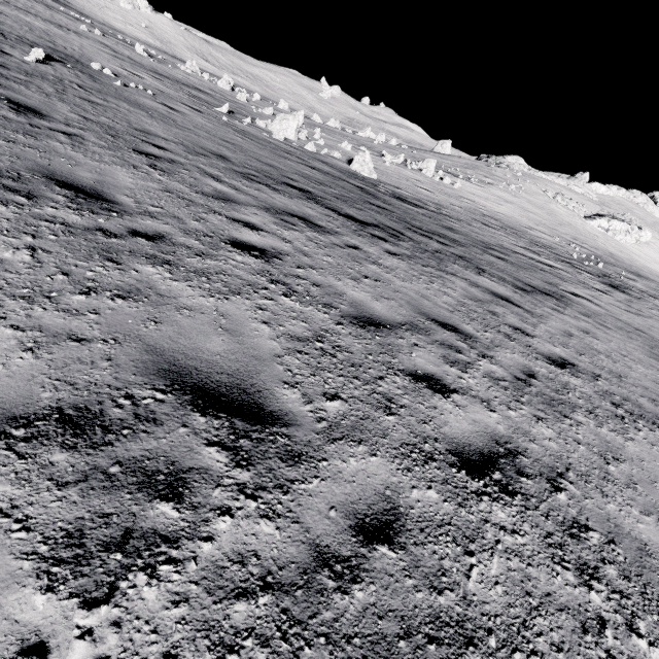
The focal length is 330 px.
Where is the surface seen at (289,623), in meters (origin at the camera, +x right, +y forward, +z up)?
(-0.19, 1.59, -1.42)

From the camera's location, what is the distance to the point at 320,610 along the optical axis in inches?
66.1

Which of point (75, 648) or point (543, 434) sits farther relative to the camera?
point (543, 434)

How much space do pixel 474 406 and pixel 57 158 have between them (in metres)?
6.96

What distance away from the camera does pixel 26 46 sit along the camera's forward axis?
39.1 feet

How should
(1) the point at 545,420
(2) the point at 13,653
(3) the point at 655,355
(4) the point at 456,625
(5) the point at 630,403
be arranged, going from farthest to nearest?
(3) the point at 655,355 → (5) the point at 630,403 → (1) the point at 545,420 → (4) the point at 456,625 → (2) the point at 13,653

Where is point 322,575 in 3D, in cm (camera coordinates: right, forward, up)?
(-4, 181, -135)

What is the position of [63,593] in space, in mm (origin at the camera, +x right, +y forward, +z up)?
(-1123, 1391, -1115)

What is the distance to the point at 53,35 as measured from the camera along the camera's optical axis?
683 inches

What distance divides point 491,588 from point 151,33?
90934 millimetres

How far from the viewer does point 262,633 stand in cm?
152

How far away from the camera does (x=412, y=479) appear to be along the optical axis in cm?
259

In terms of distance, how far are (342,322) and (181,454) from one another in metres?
2.56

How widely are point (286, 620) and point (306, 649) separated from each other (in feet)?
0.46

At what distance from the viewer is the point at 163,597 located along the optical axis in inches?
58.9

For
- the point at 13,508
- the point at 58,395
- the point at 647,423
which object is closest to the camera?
the point at 13,508

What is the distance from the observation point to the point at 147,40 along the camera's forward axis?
58.2 m

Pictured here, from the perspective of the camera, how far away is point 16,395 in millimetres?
1975

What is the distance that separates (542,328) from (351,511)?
286 inches

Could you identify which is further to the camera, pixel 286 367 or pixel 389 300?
pixel 389 300

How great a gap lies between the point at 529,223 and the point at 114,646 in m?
36.3

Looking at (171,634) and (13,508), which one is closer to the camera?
(171,634)

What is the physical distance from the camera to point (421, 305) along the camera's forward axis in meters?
5.82
